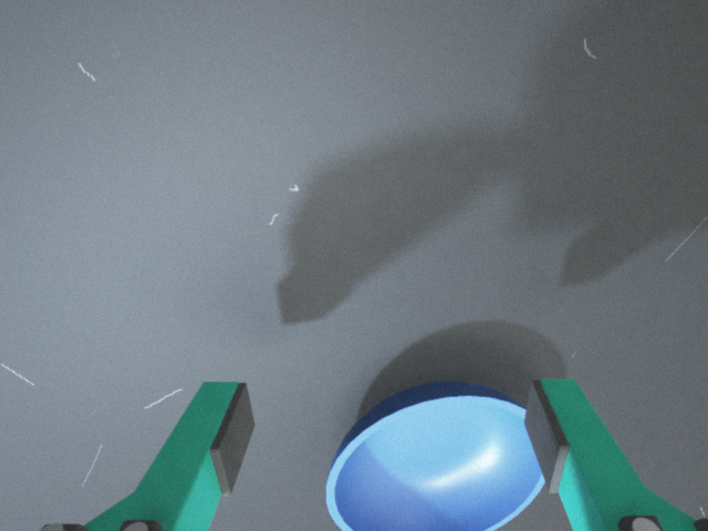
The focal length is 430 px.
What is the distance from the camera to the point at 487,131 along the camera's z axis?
0.12 meters

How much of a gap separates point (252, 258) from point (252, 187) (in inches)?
0.88

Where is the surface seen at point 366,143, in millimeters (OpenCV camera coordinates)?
(4, -34, 121)

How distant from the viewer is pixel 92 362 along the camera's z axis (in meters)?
0.15

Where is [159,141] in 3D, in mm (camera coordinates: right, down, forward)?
(-50, -33, 117)

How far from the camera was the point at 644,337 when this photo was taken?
0.16 metres

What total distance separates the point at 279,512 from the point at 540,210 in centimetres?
16.6

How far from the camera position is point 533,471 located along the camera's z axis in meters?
0.16

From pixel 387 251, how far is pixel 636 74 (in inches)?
3.48

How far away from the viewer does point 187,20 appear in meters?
0.10

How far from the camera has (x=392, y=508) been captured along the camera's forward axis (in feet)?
0.58

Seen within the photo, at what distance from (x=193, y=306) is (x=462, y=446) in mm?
121

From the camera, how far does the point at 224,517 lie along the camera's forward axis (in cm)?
19.0

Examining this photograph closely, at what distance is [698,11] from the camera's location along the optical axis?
0.363 feet
